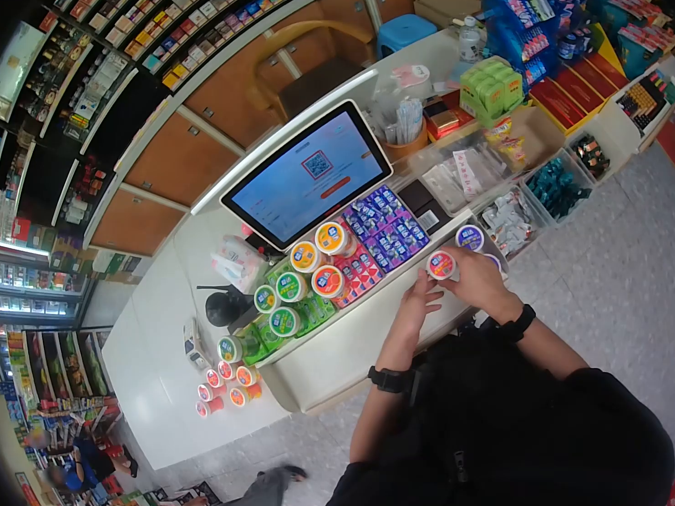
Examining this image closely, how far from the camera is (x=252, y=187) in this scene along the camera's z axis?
409 mm

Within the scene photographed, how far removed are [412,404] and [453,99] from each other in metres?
0.626

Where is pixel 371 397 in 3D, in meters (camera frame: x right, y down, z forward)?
(0.048, 0.226, 0.394)

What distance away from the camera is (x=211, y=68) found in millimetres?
1118

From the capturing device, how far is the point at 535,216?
58.8cm

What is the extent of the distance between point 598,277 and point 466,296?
145.3 centimetres

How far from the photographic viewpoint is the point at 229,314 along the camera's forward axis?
67.8 cm

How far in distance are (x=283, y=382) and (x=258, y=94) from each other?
136.7 cm

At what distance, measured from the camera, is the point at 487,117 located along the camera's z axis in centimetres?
47.4

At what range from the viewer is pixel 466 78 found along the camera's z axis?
437 millimetres

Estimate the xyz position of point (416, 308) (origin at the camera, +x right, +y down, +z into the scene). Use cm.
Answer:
(11.9, 8.4, 40.7)

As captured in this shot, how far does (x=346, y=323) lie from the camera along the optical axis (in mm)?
608

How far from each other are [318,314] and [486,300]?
32.5 centimetres

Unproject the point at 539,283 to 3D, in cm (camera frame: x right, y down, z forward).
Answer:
(106.6, 15.8, 120.3)

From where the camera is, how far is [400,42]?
3.860ft

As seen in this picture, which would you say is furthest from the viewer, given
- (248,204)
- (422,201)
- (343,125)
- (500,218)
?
(500,218)

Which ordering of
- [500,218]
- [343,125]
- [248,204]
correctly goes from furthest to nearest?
1. [500,218]
2. [248,204]
3. [343,125]

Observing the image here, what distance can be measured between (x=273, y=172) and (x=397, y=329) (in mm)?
303

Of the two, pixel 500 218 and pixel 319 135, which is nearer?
pixel 319 135

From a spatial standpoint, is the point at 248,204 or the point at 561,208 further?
the point at 561,208

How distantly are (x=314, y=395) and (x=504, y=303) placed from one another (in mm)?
474

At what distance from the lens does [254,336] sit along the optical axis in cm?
57.1
